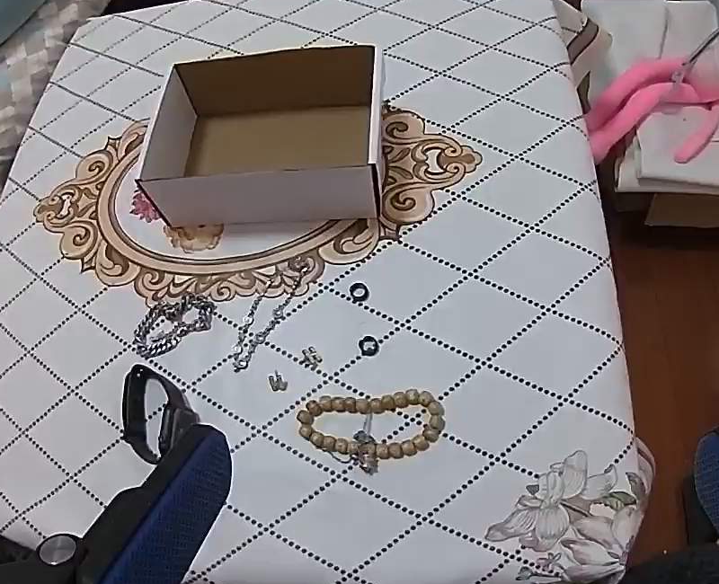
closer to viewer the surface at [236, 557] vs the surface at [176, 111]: The surface at [236, 557]
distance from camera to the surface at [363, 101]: 45.9 centimeters
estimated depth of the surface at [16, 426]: 38.7 centimeters
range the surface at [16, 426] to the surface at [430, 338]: 34.7 centimeters
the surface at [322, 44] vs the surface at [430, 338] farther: The surface at [322, 44]
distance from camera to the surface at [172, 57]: 52.0 centimeters
